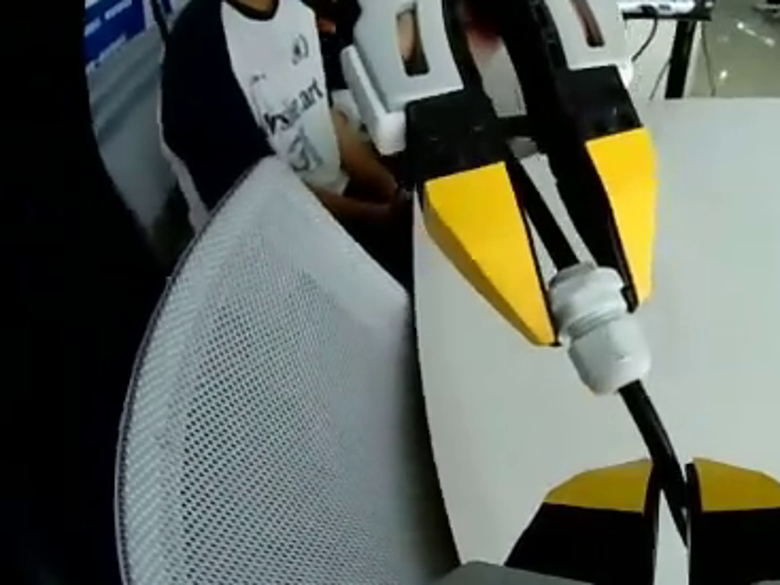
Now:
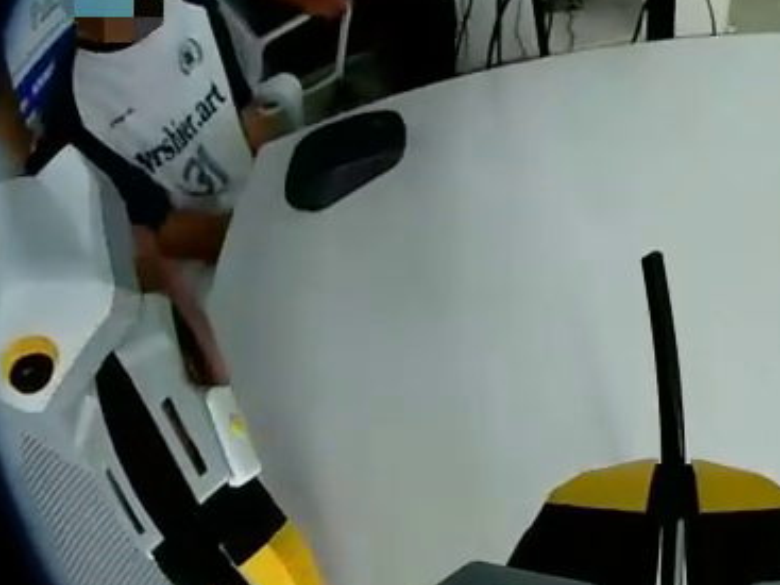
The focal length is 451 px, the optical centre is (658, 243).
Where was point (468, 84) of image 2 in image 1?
hidden
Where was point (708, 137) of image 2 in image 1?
[726, 148]
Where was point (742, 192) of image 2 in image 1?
[747, 172]
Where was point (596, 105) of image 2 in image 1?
[664, 129]
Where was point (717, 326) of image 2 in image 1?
[745, 219]
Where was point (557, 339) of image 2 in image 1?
[677, 219]
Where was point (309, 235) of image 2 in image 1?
hidden
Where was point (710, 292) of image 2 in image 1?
[740, 207]
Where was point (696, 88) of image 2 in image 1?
[714, 125]
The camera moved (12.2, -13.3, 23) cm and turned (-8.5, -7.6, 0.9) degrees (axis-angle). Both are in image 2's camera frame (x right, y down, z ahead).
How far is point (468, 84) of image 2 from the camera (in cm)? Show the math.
Same point in image 1: hidden, so can't triangulate
Depth ≈ 32.4 cm
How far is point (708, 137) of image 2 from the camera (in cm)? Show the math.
Same point in image 1: (726, 148)
Lens distortion: small
With the camera's turn undone = (726, 148) rotated by (8.5, 7.6, -0.9) degrees = (791, 69)
Disparity in x = 791 - 708 = 83 px
Pixels from centre = 791 - 658 = 133 px
Depth = (focal length * move right - pixels from centre * move ahead) / disparity = (451 * 12.2 - 133 * 23) / 83 = (5502.2 - 3059) / 83 = 2443.2 / 83 = 29.4 cm
